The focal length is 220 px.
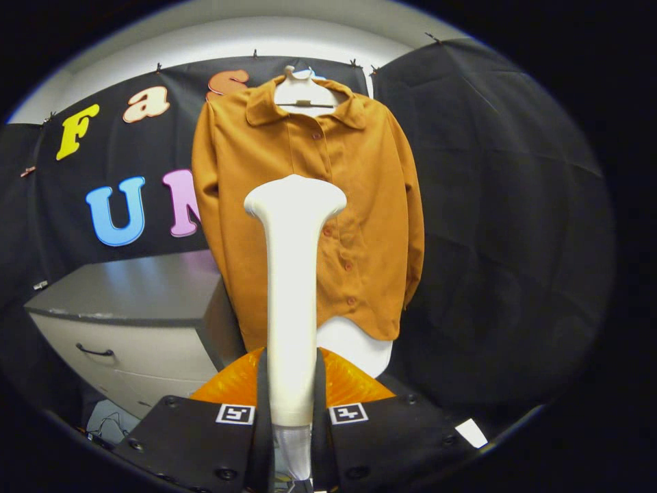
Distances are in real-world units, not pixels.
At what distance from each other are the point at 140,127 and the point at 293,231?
1037 millimetres

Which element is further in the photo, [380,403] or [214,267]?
[214,267]

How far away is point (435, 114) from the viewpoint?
2.218ft

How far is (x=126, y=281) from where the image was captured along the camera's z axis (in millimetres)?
323

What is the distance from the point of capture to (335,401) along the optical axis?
7.4cm

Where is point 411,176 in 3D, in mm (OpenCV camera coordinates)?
(184, -172, 440)

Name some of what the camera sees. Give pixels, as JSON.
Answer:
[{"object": "hanger", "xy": [302, 93]}]

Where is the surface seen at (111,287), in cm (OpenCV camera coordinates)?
(-43.6, 9.4, 28.8)

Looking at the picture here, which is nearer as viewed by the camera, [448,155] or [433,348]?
[448,155]

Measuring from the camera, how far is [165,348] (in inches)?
9.20

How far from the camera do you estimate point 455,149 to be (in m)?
0.652

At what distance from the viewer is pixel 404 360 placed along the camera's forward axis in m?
0.935

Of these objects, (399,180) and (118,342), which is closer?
(118,342)

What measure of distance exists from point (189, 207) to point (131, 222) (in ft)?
0.937

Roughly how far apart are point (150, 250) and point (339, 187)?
2.798 ft

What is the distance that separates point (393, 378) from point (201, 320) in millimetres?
1087

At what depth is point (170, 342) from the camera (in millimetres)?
231

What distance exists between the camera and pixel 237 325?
392 mm
